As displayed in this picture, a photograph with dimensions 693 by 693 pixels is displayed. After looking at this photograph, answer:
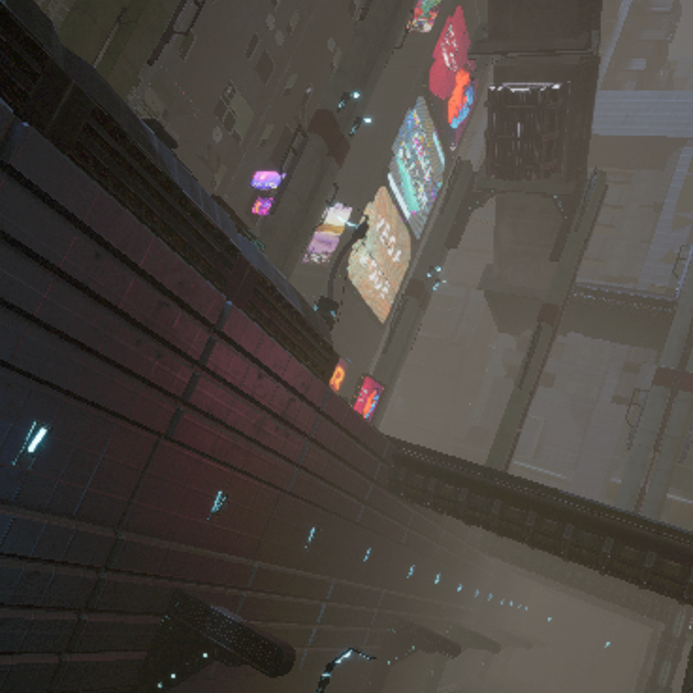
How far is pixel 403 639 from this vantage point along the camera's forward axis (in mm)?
28912

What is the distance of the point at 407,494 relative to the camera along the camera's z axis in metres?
25.0

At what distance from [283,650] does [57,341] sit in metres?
8.33

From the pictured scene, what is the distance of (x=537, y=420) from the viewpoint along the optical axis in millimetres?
51038

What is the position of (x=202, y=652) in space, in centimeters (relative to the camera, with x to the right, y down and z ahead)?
(-355, 756, 1401)

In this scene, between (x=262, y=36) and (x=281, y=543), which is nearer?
(x=281, y=543)

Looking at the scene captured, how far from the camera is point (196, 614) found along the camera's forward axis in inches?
563

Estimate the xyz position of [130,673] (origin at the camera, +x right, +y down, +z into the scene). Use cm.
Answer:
(-536, 814, 1402)

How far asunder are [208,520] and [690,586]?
1572 cm

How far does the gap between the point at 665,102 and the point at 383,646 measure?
55.0 metres

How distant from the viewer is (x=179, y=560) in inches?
583

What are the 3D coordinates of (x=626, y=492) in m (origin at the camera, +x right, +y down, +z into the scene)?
(14.30, 7.62, 30.84)

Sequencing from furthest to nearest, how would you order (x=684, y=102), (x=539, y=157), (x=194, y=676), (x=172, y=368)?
(x=684, y=102) → (x=539, y=157) → (x=194, y=676) → (x=172, y=368)

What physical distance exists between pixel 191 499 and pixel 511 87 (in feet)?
87.5

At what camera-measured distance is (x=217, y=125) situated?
28.5 m

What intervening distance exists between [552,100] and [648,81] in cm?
6022

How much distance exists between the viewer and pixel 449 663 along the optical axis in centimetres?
4359

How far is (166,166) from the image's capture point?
13232 millimetres

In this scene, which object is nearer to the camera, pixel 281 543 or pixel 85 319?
pixel 85 319

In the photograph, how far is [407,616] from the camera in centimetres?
3178

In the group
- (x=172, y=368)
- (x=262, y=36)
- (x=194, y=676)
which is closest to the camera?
(x=172, y=368)

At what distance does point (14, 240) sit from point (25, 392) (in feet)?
8.89
